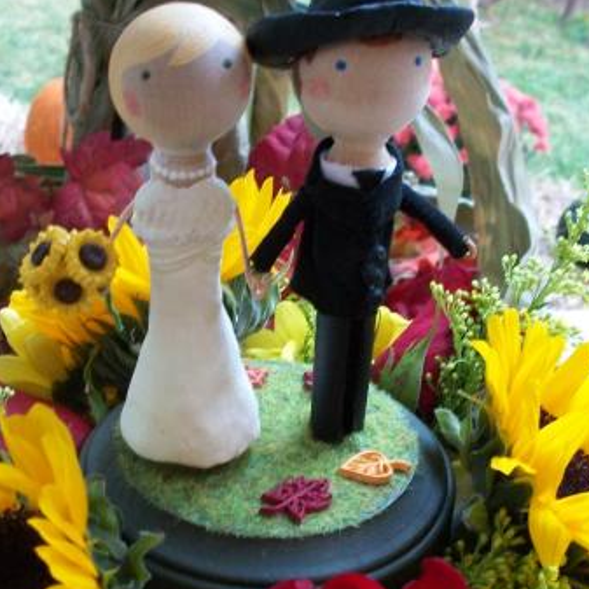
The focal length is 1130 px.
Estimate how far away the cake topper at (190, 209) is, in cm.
30.5
